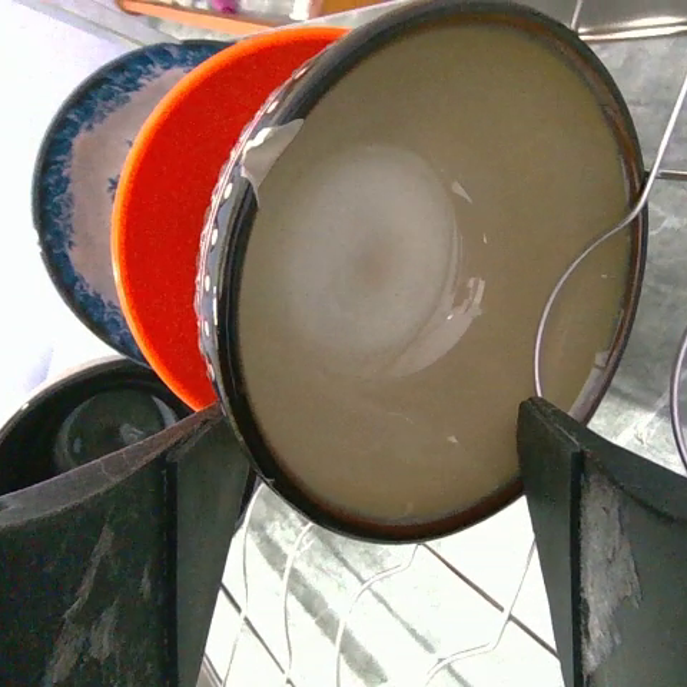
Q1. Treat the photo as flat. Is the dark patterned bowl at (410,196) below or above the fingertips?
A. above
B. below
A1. A

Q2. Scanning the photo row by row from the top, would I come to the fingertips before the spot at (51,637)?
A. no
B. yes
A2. B

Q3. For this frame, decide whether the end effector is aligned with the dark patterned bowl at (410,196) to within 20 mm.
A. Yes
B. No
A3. B

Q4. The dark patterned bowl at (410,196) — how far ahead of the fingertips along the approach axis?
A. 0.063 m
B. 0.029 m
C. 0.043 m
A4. B

